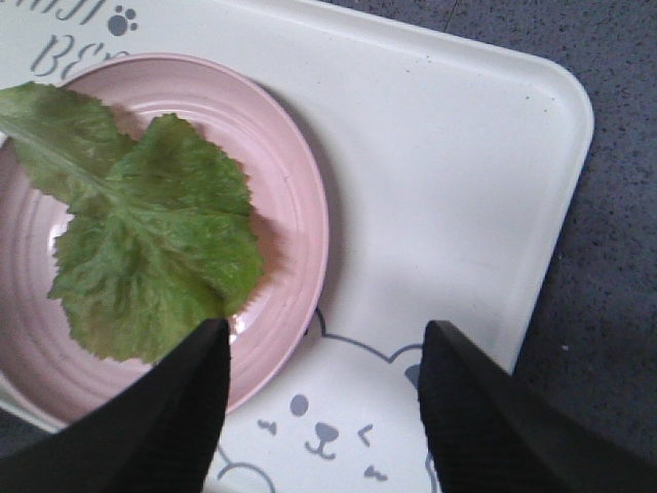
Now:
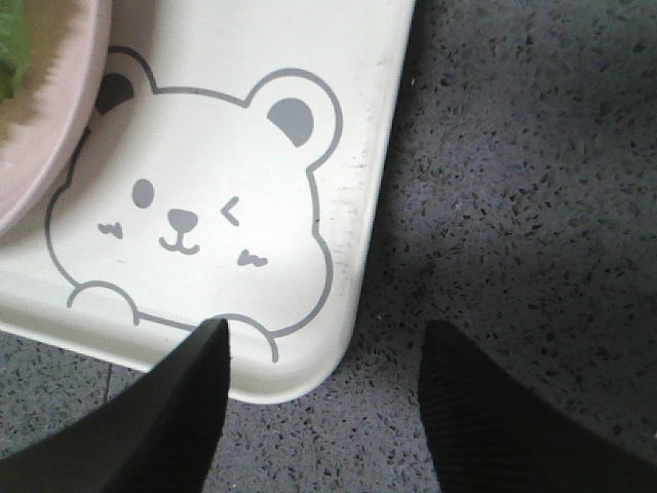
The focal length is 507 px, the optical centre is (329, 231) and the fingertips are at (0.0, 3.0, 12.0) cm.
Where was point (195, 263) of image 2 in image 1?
[330, 467]
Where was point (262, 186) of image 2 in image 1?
[392, 421]
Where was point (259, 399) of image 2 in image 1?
out of view
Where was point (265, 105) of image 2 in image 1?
[403, 365]
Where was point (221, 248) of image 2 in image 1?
[353, 460]
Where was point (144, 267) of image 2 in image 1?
[288, 461]
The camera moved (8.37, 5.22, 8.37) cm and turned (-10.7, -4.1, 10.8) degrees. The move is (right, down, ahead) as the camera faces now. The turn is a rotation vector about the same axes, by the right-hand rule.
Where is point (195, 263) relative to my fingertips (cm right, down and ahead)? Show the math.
Match in image 1: (330, 467)
Lens distortion: small
Without the rotation = (330, 467) rotated by (10.7, 4.1, -10.8) degrees = (398, 354)
Shift in x = 398 − 195 = 203 px
Pixels from centre = 398 − 329 = 69 px
Depth = (focal length × move right − pixels from centre × move ahead) ÷ shift = (507 × 8.37 − 69 × 8.37) ÷ 203 = (4243.59 − 577.53) ÷ 203 = 3666.06 ÷ 203 = 18.1 cm
Right of the camera = (x − centre x) × depth ÷ focal length = (195 − 329) × 18.1 ÷ 507 = -4.8 cm
Down from the camera = (y − centre y) × depth ÷ focal length = (263 − 231) × 18.1 ÷ 507 = 1.1 cm
From the fingertips = (right, down, depth) − fingertips = (-4.8, 1.1, 18.1) − (0.0, 3.0, 12.0) = (-4.8, -1.9, 6.1) cm
Between the fingers? no
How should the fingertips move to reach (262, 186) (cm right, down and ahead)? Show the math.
Match in image 1: (392, 421)
Lens distortion: small
Without the rotation = (392, 421) rotated by (10.7, 4.1, -10.8) degrees = (450, 304)
Shift in x = 450 − 262 = 188 px
Pixels from centre = 450 − 329 = 121 px
Depth = (focal length × move right − pixels from centre × move ahead) ÷ shift = (507 × 8.37 − 121 × 8.37) ÷ 188 = (4243.59 − 1012.77) ÷ 188 = 3230.82 ÷ 188 = 17.2 cm
Right of the camera = (x − centre x) × depth ÷ focal length = (262 − 329) × 17.2 ÷ 507 = -2.3 cm
Down from the camera = (y − centre y) × depth ÷ focal length = (186 − 231) × 17.2 ÷ 507 = -1.5 cm
From the fingertips = (right, down, depth) − fingertips = (-2.3, -1.5, 17.2) − (0.0, 3.0, 12.0) = (-2.3, -4.5, 5.2) cm
Between the fingers? no
